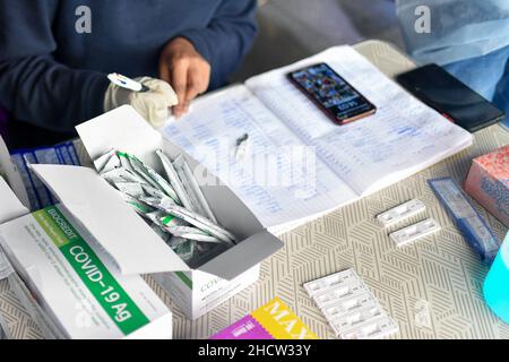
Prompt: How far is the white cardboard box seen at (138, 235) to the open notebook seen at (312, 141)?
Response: They're about 305 mm apart.

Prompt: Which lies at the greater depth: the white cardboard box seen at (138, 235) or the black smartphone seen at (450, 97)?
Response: It's the black smartphone.

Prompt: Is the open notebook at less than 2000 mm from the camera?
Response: Yes.

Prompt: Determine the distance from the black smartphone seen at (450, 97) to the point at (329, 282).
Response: It's about 344 mm.

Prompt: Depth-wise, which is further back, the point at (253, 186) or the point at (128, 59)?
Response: Probably the point at (128, 59).

